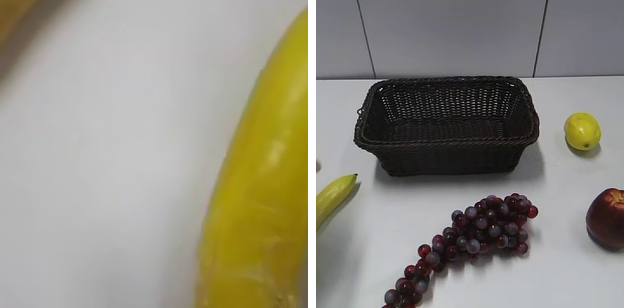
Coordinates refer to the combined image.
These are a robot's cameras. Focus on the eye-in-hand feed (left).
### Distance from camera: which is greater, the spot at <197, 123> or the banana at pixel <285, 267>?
the spot at <197, 123>

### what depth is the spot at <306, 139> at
170 mm

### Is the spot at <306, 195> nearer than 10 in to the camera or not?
yes

